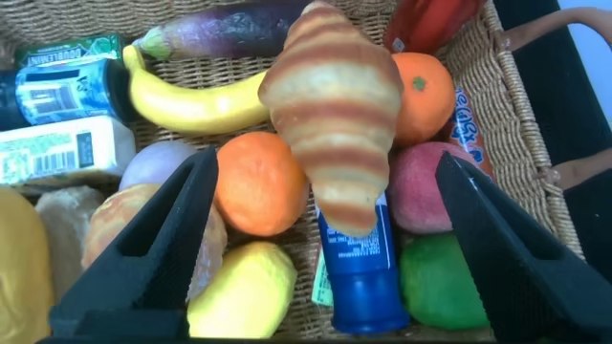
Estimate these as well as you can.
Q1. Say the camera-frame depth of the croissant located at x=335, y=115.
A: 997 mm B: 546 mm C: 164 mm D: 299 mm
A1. C

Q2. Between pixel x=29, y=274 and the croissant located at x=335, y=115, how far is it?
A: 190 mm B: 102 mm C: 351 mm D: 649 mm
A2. A

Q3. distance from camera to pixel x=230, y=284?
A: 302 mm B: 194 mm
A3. B

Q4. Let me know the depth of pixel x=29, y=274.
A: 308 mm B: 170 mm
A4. B

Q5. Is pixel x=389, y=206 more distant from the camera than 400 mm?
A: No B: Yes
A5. A

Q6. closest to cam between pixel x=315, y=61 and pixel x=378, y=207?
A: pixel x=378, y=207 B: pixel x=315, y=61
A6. B

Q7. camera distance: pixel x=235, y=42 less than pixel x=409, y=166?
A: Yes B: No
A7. B

